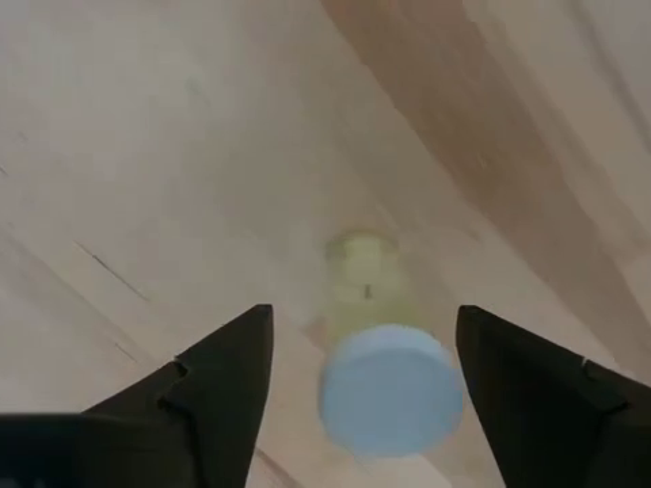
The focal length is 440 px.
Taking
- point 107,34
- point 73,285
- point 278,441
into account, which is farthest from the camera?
point 278,441

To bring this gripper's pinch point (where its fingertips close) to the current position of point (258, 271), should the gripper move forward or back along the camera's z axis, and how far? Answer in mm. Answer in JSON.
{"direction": "forward", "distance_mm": 29}

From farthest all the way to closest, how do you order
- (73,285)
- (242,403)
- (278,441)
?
(278,441)
(73,285)
(242,403)

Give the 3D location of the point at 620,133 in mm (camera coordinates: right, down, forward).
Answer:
(86, -32, 126)

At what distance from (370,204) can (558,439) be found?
0.080 metres

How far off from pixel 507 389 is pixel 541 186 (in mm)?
73

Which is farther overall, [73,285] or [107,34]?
[73,285]

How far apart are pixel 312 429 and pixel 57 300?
9.7cm

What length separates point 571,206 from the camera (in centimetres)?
13.4

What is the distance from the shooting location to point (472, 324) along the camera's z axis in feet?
0.318

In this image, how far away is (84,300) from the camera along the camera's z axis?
0.139 meters

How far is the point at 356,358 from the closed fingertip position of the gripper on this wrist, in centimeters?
3.5

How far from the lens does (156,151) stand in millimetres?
123

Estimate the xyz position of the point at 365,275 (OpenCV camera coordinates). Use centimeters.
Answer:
(1.3, 1.0, 14.0)

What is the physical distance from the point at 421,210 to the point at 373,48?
0.048 meters

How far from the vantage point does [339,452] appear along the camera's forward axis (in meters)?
0.166

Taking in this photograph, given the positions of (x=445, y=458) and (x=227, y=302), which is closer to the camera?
(x=227, y=302)

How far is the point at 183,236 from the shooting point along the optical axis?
133mm

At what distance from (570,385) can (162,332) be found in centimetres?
12.0

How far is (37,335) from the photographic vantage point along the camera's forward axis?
5.65 inches

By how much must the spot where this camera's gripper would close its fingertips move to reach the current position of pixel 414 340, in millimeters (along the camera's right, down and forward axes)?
(4, -2, -34)

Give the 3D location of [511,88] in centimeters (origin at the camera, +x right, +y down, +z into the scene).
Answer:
(5.2, -4.3, 12.1)

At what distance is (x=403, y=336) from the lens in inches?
2.95

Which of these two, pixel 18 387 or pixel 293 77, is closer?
pixel 293 77

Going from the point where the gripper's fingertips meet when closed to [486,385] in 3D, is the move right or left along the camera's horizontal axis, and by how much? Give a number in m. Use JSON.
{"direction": "right", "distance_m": 0.022}

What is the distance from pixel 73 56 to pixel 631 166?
159 mm

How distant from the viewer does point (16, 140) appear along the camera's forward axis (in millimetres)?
121
